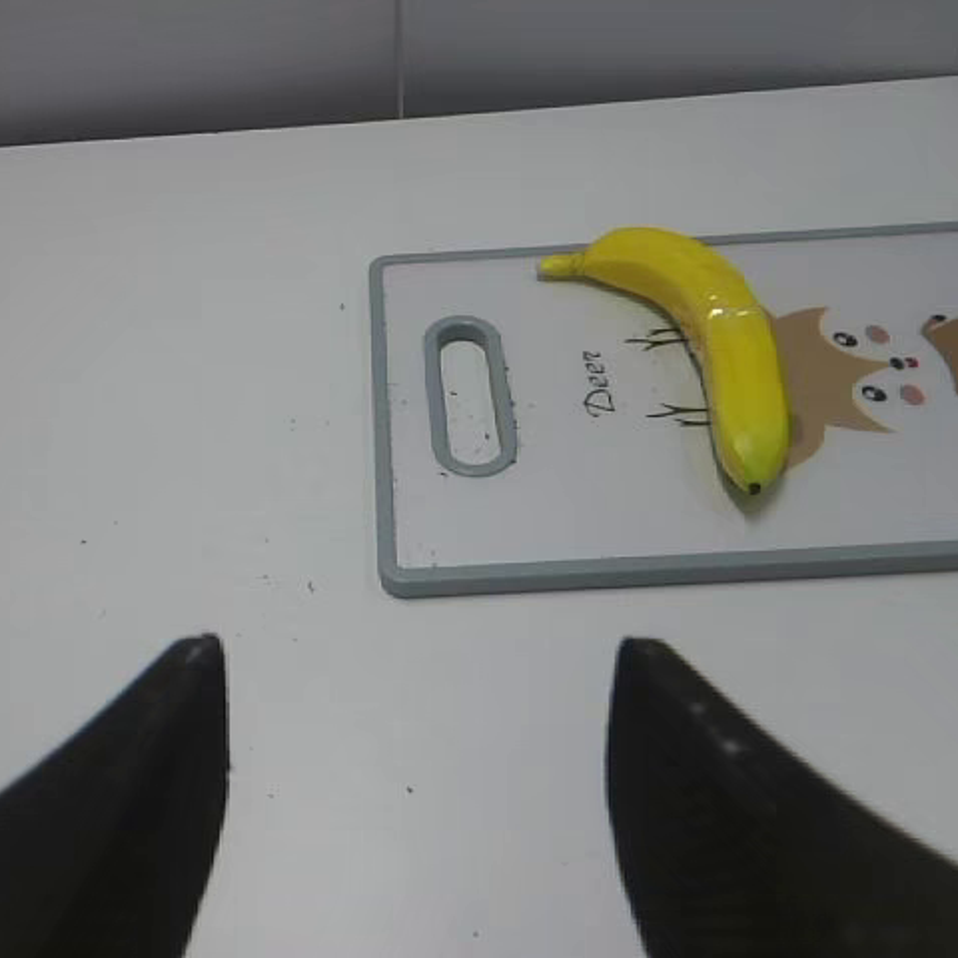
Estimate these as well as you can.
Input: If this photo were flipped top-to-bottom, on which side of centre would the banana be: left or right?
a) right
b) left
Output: a)
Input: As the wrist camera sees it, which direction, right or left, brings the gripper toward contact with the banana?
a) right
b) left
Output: a)
